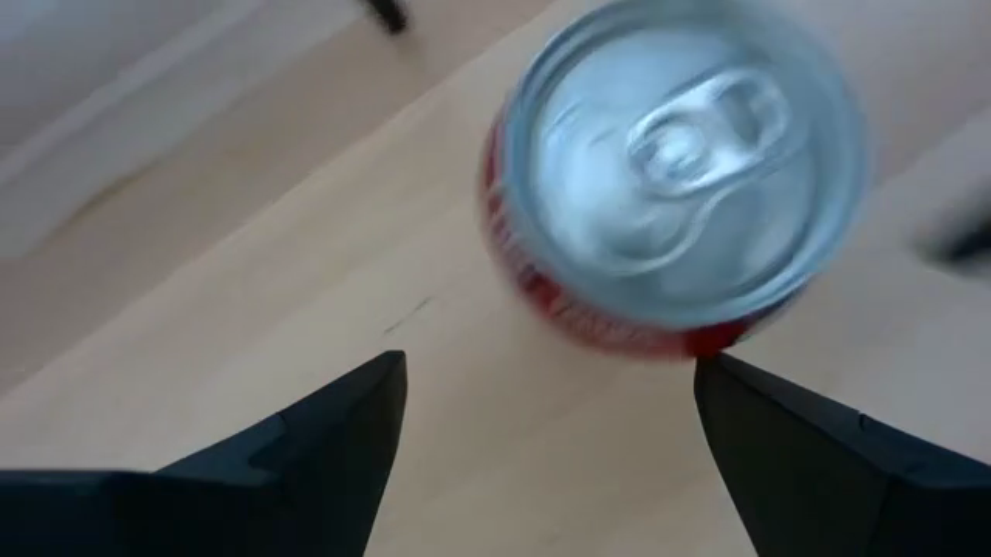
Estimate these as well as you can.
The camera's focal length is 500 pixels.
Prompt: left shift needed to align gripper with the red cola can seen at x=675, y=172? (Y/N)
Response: N

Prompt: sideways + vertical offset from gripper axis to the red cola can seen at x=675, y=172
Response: right 2.5 cm; up 4.2 cm

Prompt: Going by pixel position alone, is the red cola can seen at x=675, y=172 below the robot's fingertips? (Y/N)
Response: N

